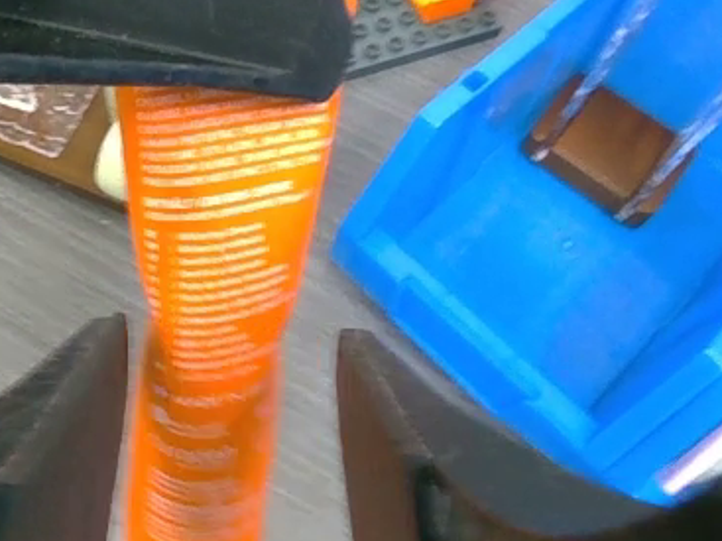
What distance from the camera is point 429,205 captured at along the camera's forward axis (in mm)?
447

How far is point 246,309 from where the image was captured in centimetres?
13.9

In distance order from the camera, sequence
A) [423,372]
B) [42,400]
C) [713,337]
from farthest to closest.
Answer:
1. [423,372]
2. [713,337]
3. [42,400]

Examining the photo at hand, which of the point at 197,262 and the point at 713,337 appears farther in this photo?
the point at 713,337

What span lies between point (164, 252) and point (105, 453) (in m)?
0.033

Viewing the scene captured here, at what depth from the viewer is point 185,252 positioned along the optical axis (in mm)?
132

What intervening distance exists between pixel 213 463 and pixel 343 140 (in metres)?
0.346

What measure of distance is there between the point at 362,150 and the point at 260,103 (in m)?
0.355

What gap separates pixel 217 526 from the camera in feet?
0.520

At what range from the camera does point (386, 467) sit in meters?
0.105

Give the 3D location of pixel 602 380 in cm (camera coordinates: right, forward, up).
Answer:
(11.7, 44.3, -5.4)

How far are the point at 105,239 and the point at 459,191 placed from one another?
0.630 feet

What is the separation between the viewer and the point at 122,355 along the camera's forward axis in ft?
0.482

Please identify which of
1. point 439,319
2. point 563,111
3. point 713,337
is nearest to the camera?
point 713,337

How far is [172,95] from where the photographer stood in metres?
0.119

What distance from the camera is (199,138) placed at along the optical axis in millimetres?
124

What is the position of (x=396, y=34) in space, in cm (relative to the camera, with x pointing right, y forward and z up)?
(1.9, 50.8, 14.0)

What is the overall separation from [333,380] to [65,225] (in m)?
0.157

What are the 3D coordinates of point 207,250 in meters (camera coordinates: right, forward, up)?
(-0.024, 0.132, 0.003)

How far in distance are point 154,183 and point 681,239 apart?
0.417 metres

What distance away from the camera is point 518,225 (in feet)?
1.554

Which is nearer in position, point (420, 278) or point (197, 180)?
point (197, 180)

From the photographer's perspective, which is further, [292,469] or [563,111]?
[563,111]
